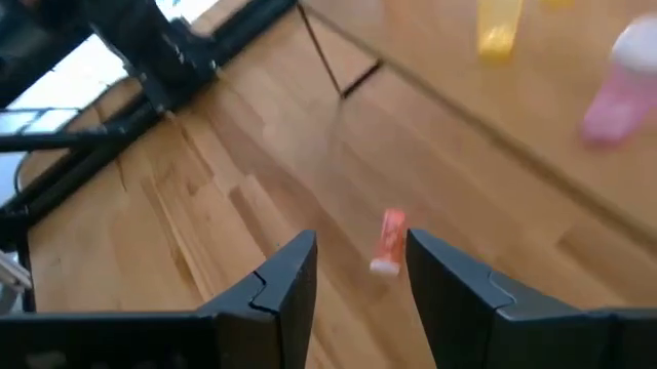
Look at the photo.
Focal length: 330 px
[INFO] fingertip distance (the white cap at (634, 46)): 13.0 cm
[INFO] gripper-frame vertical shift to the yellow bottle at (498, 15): 8.5 cm up
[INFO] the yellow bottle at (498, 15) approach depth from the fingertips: 15.8 cm
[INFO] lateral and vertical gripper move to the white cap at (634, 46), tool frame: 10.6 cm to the right, 6.1 cm up
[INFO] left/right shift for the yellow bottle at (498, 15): 10.2 cm to the right
